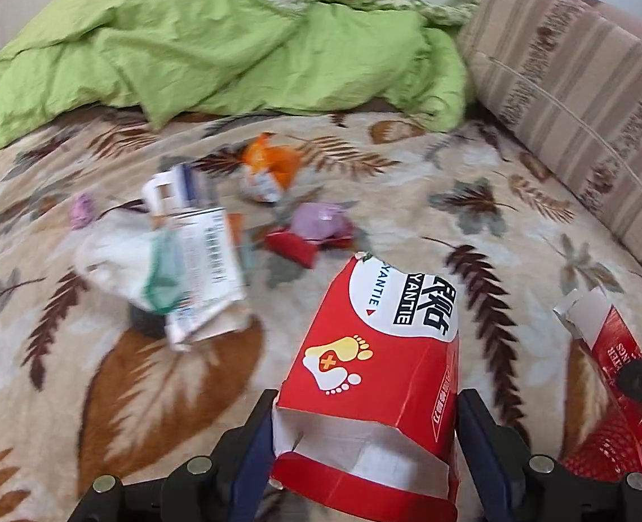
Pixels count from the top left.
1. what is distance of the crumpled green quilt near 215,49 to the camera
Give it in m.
0.503 m, roughly.
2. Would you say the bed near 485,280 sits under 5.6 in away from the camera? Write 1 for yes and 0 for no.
0
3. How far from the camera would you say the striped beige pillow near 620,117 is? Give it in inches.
That's 15.9 in.
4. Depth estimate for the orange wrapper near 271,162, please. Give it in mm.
Its depth is about 350 mm.
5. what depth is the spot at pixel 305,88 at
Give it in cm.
61.3 cm, roughly.
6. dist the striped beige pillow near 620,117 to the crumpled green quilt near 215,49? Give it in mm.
Close to 715 mm.
